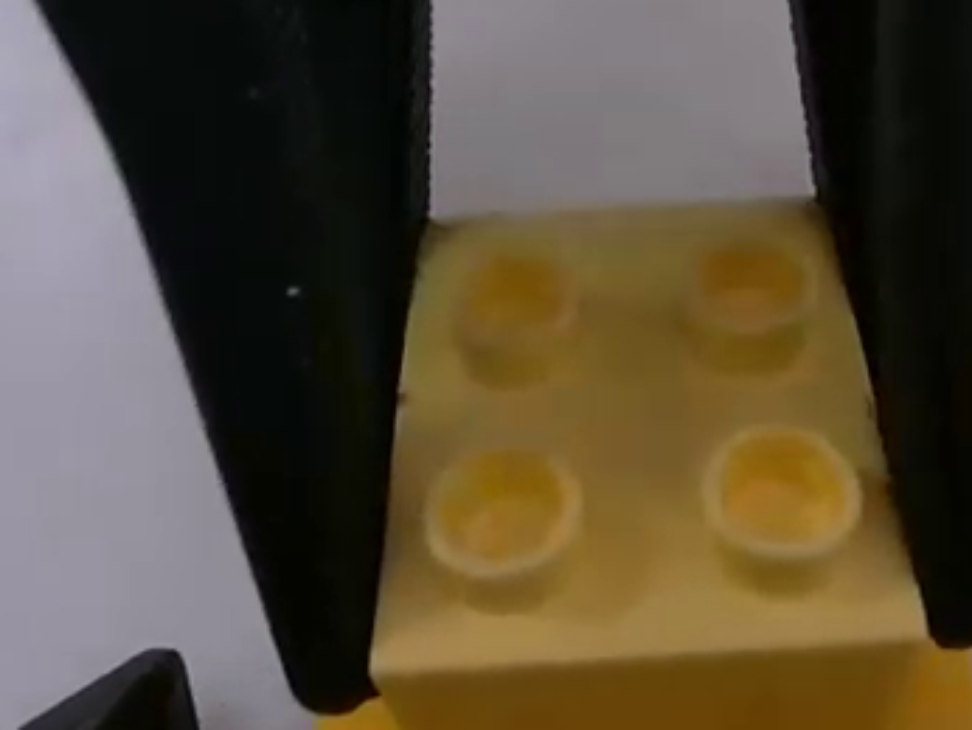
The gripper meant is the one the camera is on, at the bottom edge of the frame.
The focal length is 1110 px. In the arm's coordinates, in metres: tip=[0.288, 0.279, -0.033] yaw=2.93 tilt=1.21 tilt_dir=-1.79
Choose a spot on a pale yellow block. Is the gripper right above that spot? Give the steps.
Pale yellow block: at (653, 658)
Going straight down, the gripper lands at: (655, 708)
Offset right in the picture: about 0.000 m
Offset up in the picture: about -0.009 m (measured in the arm's xy plane; from this camera angle, the point appears above the landing spot)
Picture right, in the arm's axes = (cos(yaw), sin(yaw)) = (cos(2.93), sin(2.93)) = (-0.978, 0.210)
Picture up, in the arm's axes = (-sin(yaw), cos(yaw)) = (-0.210, -0.978)
Move = offset right * picture right + offset up * picture up = 0.000 * (-0.978, 0.210) + (-0.009) * (-0.210, -0.978) = (0.002, 0.009) m
New position = tip + move = (0.288, 0.279) + (0.002, 0.009) = (0.290, 0.288) m
Length of the move = sqrt(0.002^2 + 0.009^2) = 0.009 m
Lined up (within 0.02 m)? 0.009 < 0.02, so yes
